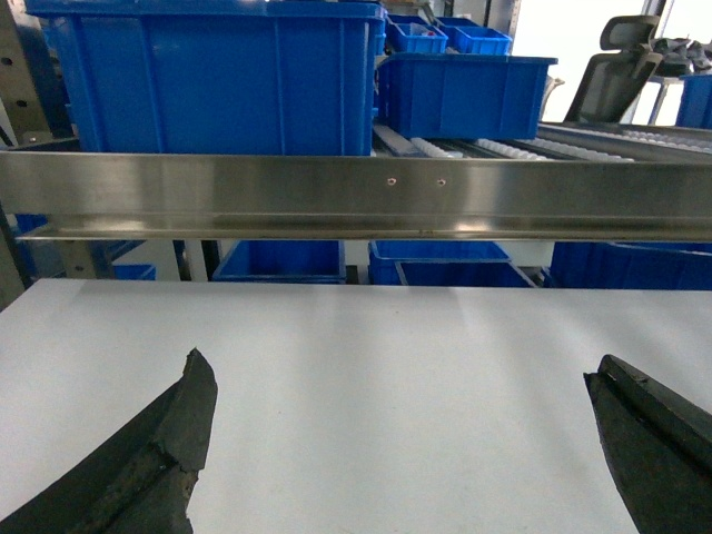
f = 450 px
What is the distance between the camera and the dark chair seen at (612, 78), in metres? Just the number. 1.972
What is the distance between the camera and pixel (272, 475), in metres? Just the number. 0.369
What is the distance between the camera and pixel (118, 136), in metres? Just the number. 0.501
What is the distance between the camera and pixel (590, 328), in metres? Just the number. 0.562
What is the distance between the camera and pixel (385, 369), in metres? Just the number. 0.482
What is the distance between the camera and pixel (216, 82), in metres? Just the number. 0.478
